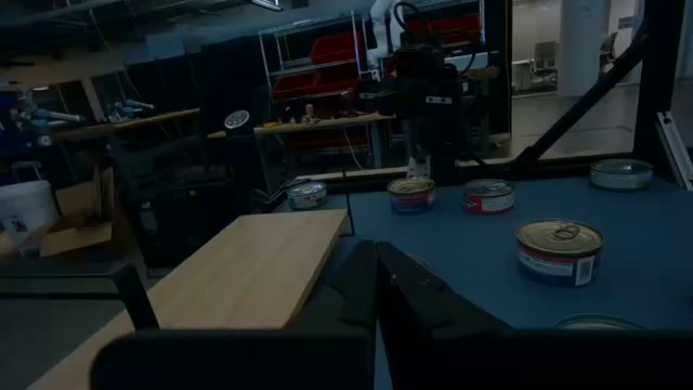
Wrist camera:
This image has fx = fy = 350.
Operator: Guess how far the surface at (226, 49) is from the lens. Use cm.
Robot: Around 386.4 cm.
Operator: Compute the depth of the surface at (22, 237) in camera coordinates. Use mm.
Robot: Roughly 2937 mm from the viewpoint.
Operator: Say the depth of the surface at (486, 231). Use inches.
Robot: It's about 20.4 in away.
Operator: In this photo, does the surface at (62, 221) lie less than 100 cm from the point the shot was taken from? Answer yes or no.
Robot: No.
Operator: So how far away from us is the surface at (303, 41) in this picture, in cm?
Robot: The depth is 388.5 cm.
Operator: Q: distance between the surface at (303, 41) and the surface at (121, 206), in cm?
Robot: I'd say 249.4 cm.
